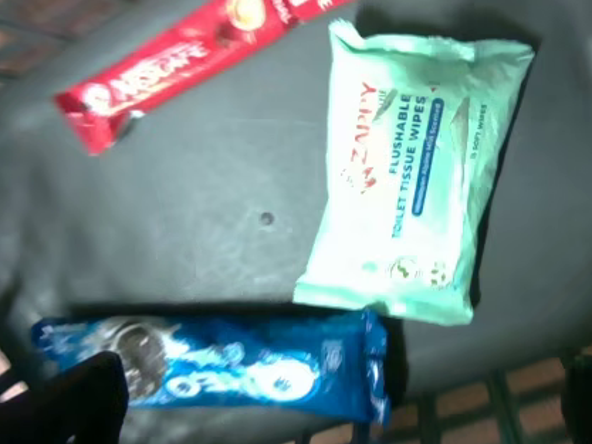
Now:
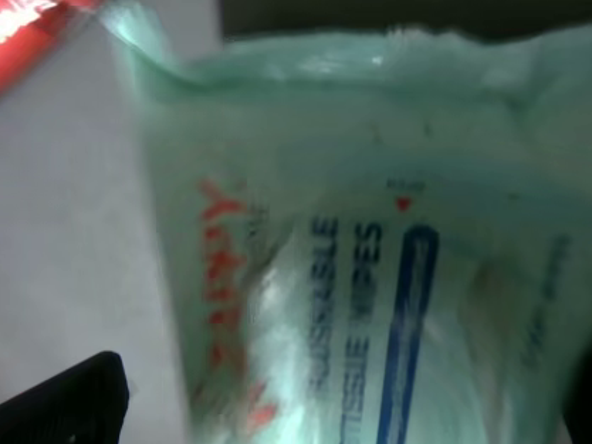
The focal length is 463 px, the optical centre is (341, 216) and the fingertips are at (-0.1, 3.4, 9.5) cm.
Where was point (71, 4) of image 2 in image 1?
[299, 20]
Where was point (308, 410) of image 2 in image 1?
[388, 180]
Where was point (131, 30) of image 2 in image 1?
[338, 28]
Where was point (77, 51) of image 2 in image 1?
[295, 38]
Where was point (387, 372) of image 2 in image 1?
[421, 161]
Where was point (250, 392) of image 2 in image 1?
[366, 171]
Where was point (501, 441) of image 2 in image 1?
[463, 192]
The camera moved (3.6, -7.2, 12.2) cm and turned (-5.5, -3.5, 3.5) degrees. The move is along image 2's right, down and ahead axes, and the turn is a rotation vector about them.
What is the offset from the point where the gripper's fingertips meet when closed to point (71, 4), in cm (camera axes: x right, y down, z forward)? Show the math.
Same point in image 1: (299, 20)
Lens distortion: small
With the camera's turn undone = (299, 20) rotated by (5.5, 3.5, -3.5) degrees = (312, -31)
Shift in x = 312 - 71 = 241 px
Pixels from centre = 312 - 341 = -29 px
Depth = (focal length * move right - pixels from centre * move ahead) / shift = (463 * 3.6 - (-29) * 12.2) / 241 = (1666.8 - (-353.8)) / 241 = 2020.6 / 241 = 8.4 cm
Right of the camera = (x - centre x) * depth / focal length = (71 - 341) * 8.4 / 463 = -4.9 cm
Down from the camera = (y - centre y) * depth / focal length = (4 - 216) * 8.4 / 463 = -3.8 cm
From the fingertips = (right, down, depth) - fingertips = (-4.9, -3.8, 8.4) - (-0.1, 3.4, 9.5) = (-4.8, -7.2, -1.1) cm
Between the fingers? no
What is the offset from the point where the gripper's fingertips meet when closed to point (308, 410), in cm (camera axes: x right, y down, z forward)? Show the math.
Same point in image 1: (388, 180)
Lens distortion: small
With the camera's turn undone = (388, 180) rotated by (5.5, 3.5, -3.5) degrees = (414, 131)
Shift in y = 131 - 410 = -279 px
Pixels from centre = 131 - 216 = -85 px
Depth = (focal length * move down - pixels from centre * move ahead) / shift = (463 * (-7.2) - (-85) * 12.2) / (-279) = (-3333.6 - (-1037)) / (-279) = -2296.6 / (-279) = 8.2 cm
Right of the camera = (x - centre x) * depth / focal length = (308 - 341) * 8.2 / 463 = -0.6 cm
Down from the camera = (y - centre y) * depth / focal length = (410 - 216) * 8.2 / 463 = 3.4 cm
From the fingertips = (right, down, depth) - fingertips = (-0.6, 3.4, 8.2) - (-0.1, 3.4, 9.5) = (-0.5, 0.0, -1.3) cm
Between the fingers? yes
